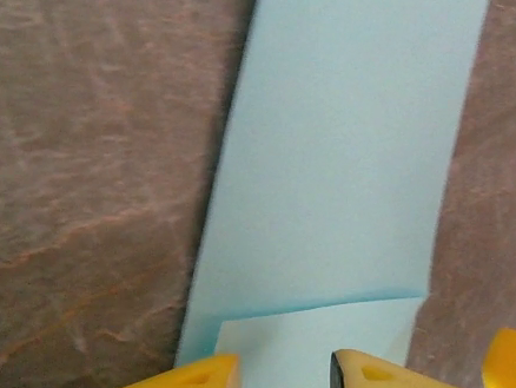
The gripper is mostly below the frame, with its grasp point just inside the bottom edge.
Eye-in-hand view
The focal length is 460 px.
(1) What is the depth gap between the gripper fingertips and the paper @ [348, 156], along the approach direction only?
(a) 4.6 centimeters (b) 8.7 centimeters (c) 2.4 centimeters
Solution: (a)
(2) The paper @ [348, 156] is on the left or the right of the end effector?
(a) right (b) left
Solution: (a)
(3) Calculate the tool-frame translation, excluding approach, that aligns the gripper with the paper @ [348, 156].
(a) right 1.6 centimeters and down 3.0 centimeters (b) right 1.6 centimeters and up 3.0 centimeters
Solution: (b)
